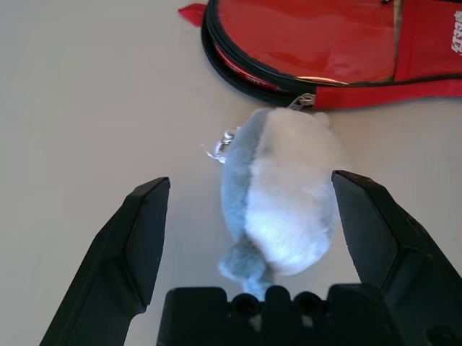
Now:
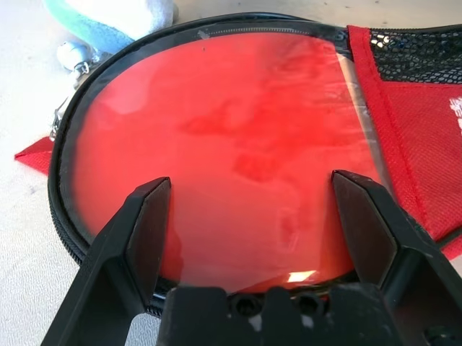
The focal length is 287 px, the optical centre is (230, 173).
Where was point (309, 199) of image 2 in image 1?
[343, 75]
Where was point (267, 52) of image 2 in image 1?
out of view
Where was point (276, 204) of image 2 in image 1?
[323, 74]
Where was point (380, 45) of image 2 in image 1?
out of view
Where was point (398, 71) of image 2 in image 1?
out of view
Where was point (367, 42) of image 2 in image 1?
out of view
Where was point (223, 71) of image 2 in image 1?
out of view
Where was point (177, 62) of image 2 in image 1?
out of view
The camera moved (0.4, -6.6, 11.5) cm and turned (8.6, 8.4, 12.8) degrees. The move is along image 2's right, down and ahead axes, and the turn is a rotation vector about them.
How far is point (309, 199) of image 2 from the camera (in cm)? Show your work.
Same point in image 1: (343, 75)
Lens distortion: small
With the camera's turn undone = (343, 75) rotated by (-8.6, -8.4, -12.8) degrees = (276, 108)
Shift in y = 108 - 199 = -91 px
Pixels from centre = 108 - 173 = -65 px
Depth = (focal length * move down - pixels from centre * move ahead) / shift = (287 * (-6.6) - (-65) * 11.5) / (-91) = (-1894.2 - (-747.5)) / (-91) = -1146.7 / (-91) = 12.6 cm
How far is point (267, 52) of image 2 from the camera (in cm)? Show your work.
Same point in image 1: out of view, so can't triangulate
Estimated depth: about 17.0 cm
